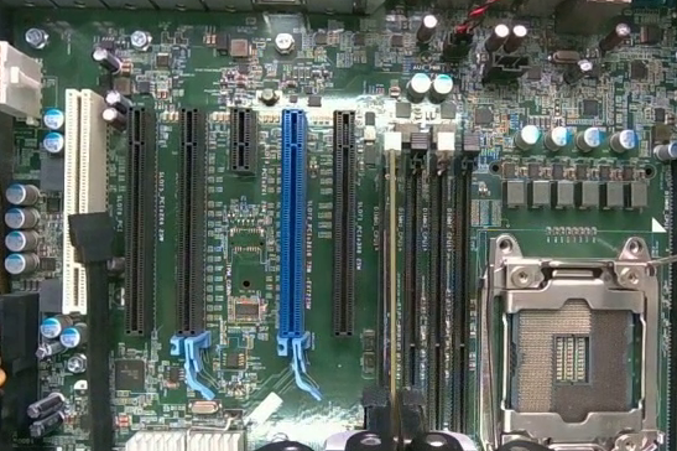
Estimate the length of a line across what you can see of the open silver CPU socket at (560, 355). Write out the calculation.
Physical size ~ 7.5 cm
Opposite edges: (483, 354), (657, 357)
Size in pixels = sqrt((657 - 483)**2 + (357 - 354)**2) = 174 px
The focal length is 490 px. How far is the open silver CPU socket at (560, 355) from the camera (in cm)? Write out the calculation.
Depth = focal length * physical size / size in pixels = 490 * 7.5 / 174 = 21.1 cm
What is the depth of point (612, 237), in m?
0.206
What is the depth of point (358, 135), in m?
0.202
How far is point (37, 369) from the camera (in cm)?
19.4
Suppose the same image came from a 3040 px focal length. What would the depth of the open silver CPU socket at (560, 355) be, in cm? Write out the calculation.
Depth = focal length * physical size / size in pixels = 3040 * 7.5 / 174 = 131.0 cm
